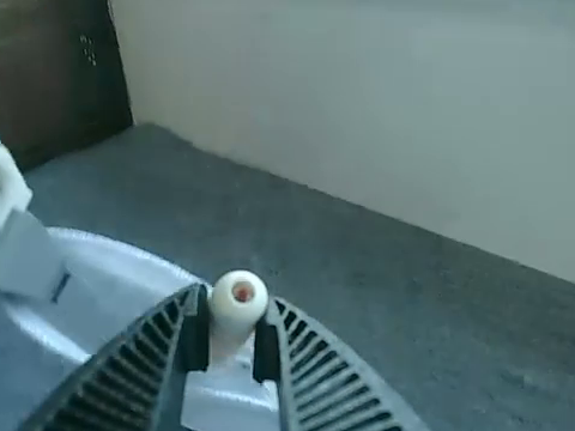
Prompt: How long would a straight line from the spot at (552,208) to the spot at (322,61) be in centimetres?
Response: Roughly 24.3 centimetres

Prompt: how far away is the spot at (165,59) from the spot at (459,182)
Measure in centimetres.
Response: Roughly 38.4 centimetres

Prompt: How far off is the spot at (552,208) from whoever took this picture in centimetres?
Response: Roughly 45.9 centimetres

